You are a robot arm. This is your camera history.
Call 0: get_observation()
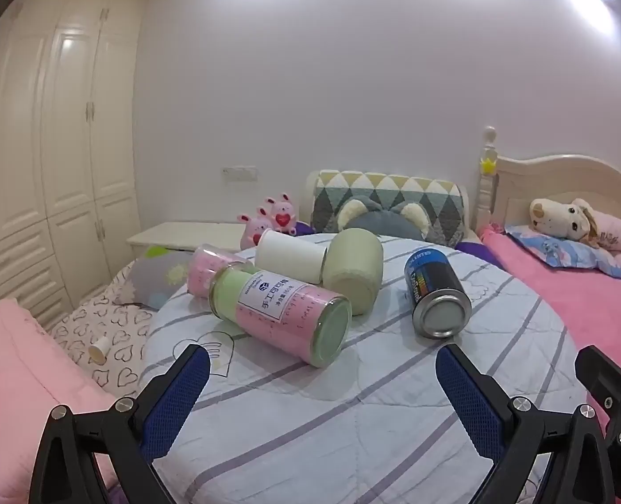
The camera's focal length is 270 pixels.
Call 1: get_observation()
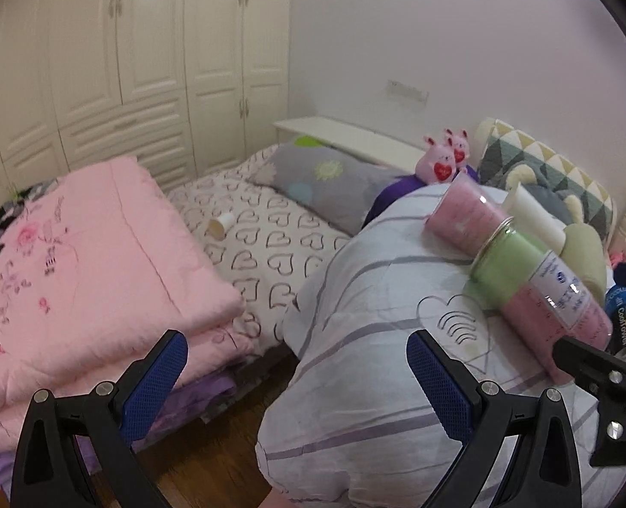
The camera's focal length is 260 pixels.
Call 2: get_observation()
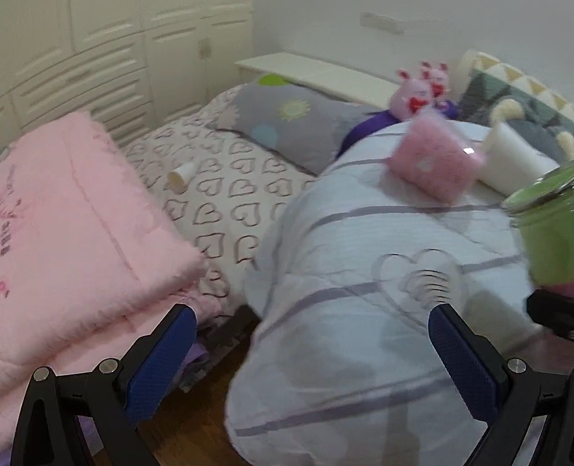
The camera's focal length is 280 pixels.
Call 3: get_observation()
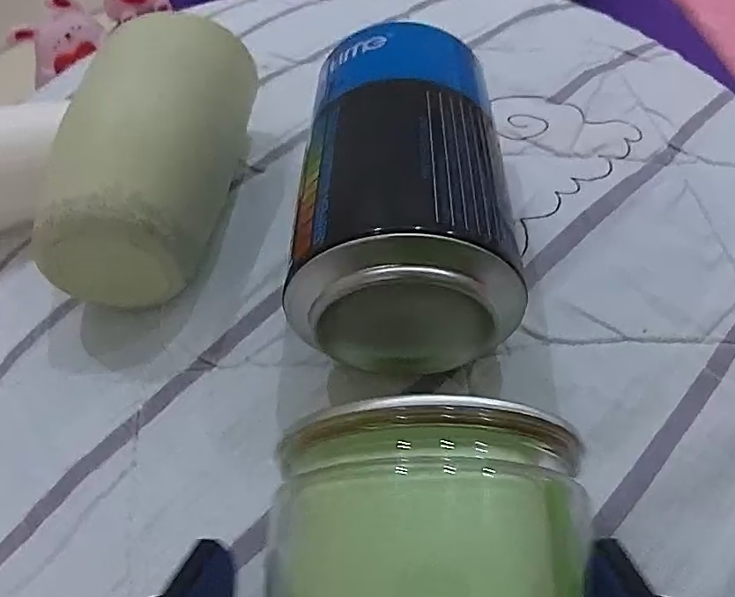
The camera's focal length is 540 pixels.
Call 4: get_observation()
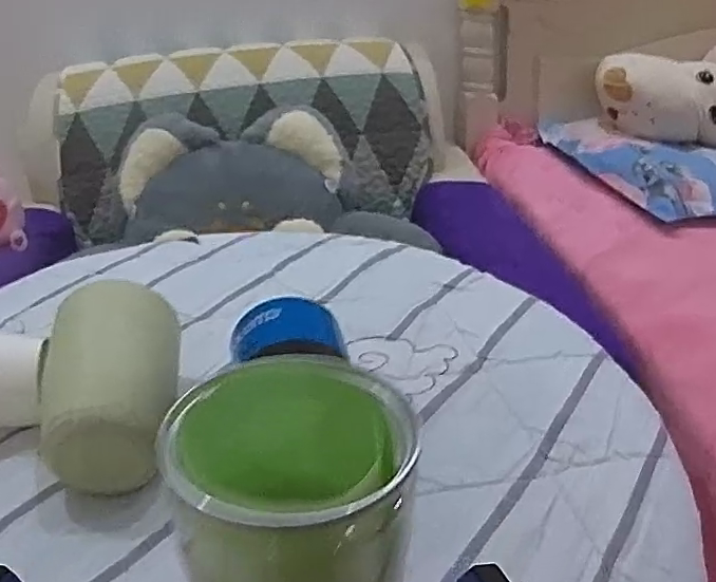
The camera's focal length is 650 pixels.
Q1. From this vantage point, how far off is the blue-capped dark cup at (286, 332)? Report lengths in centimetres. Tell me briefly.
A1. Approximately 32.7 centimetres.

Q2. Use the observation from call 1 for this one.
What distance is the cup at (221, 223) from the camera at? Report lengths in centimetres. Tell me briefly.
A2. Around 86.0 centimetres.

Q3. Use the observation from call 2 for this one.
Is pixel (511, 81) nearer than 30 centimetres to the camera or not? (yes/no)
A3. no

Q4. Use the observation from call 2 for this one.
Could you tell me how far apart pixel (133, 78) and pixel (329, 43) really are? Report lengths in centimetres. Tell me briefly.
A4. About 108.8 centimetres, straight-line.

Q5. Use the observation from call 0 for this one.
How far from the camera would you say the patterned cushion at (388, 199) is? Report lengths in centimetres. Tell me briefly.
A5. That's 108.8 centimetres.

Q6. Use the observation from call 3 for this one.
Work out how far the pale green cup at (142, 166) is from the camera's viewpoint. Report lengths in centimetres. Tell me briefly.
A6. The camera is 15.9 centimetres from the pale green cup at (142, 166).

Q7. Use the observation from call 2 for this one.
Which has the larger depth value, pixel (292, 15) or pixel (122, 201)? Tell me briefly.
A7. Pixel (292, 15), by depth.

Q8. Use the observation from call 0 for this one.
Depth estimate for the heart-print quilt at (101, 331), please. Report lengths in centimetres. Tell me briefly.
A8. Looks like 84.0 centimetres.

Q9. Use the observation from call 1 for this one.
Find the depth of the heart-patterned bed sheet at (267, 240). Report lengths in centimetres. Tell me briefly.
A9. Somewhere near 87.4 centimetres.

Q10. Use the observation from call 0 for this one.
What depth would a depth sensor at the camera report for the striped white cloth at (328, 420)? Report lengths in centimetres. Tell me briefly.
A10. It's 16.9 centimetres away.

